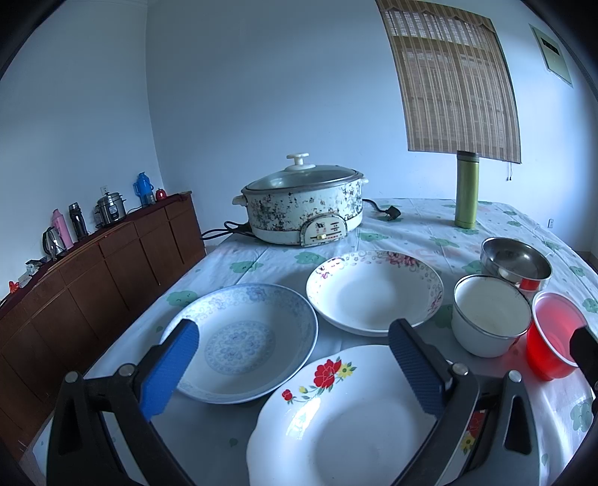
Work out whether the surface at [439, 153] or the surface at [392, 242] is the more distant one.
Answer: the surface at [439, 153]
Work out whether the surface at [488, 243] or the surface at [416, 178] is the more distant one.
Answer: the surface at [416, 178]
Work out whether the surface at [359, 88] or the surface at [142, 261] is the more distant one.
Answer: the surface at [142, 261]
